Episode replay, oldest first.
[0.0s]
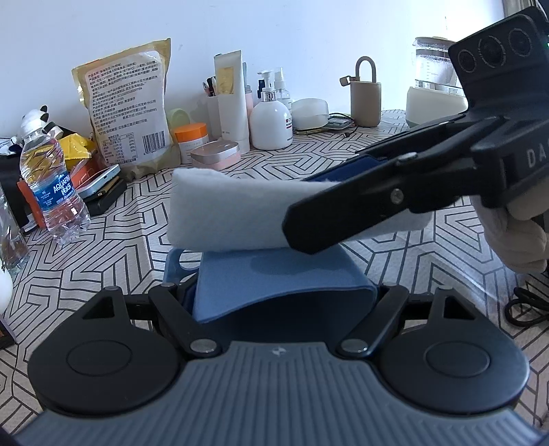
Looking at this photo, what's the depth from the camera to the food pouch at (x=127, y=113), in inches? Approx. 13 inches
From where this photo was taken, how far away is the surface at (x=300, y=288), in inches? Approx. 3 inches
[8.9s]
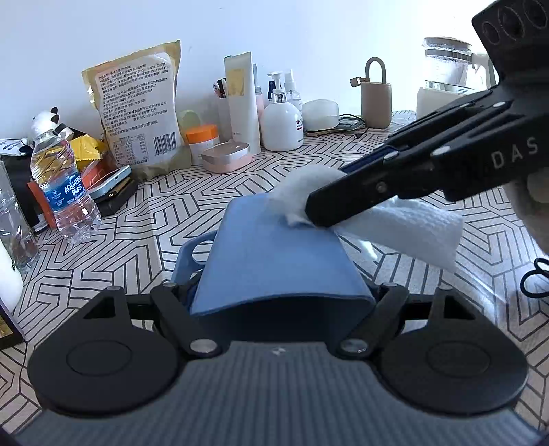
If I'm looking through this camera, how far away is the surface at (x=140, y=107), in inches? Approx. 13 inches
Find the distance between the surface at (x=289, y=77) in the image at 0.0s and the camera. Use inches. Approx. 22 inches
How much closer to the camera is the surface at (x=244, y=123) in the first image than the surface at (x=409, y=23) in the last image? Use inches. 7 inches
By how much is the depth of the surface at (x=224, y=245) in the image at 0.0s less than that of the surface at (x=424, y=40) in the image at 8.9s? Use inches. 11 inches
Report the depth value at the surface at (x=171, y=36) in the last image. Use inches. Approx. 16 inches
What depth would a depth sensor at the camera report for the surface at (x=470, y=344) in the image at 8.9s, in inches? Approx. 2 inches
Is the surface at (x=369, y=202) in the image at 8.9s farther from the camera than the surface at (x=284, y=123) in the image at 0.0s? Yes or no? No
